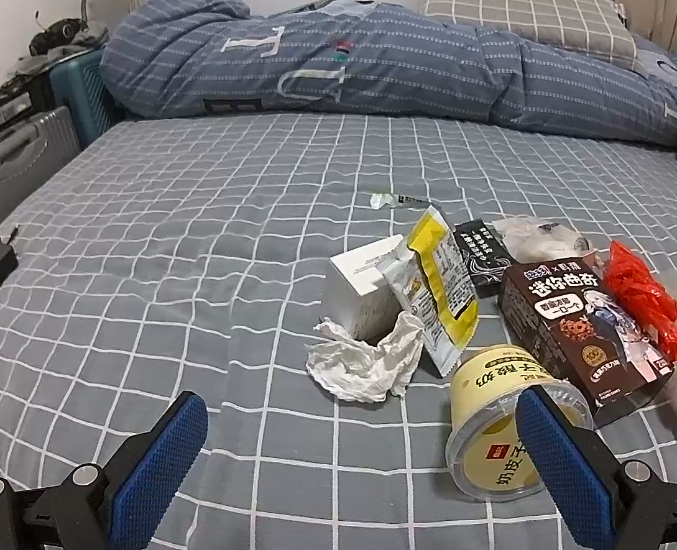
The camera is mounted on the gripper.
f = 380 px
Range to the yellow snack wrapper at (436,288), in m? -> 0.280
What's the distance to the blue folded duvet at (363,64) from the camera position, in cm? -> 72.1
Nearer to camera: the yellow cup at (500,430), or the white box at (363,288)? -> yellow cup
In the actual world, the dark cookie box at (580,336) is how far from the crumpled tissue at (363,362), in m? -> 0.160
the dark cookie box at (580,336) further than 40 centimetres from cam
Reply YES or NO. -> NO
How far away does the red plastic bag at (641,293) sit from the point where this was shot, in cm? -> 23.7
